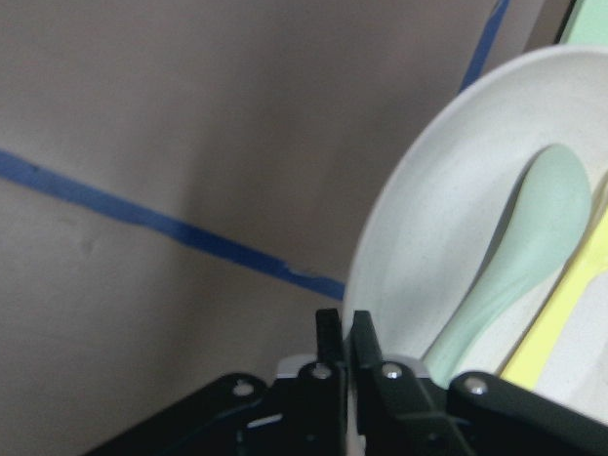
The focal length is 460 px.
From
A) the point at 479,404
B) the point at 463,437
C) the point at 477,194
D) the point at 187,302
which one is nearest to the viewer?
the point at 463,437

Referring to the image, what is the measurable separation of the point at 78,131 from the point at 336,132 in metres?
0.120

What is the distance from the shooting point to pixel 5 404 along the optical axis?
0.666 feet

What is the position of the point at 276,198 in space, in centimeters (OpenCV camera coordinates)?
(-1.4, -1.5, 23.1)

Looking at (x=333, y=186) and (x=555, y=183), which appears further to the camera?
(x=333, y=186)

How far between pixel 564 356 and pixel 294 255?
140mm

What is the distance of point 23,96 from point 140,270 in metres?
0.087

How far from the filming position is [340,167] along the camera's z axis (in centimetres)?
24.1

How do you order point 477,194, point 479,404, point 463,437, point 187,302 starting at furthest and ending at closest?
point 187,302, point 477,194, point 479,404, point 463,437

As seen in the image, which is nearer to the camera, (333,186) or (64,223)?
(64,223)

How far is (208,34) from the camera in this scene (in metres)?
0.207

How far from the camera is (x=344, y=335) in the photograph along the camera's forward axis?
152 mm

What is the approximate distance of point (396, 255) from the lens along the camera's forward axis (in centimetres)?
18.0

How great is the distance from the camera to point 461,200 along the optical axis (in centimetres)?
18.4

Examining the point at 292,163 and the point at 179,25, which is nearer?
the point at 179,25

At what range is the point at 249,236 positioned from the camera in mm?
230

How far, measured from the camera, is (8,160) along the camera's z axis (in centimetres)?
18.8

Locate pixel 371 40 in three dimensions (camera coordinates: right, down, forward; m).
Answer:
(0.035, -0.096, 0.234)

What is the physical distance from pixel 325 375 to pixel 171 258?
5.04 inches

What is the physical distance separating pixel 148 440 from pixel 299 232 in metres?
0.157

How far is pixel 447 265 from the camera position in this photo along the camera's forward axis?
189 mm

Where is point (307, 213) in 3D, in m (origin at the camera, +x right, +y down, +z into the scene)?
(0.002, -0.008, 0.239)

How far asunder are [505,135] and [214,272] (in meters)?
0.145
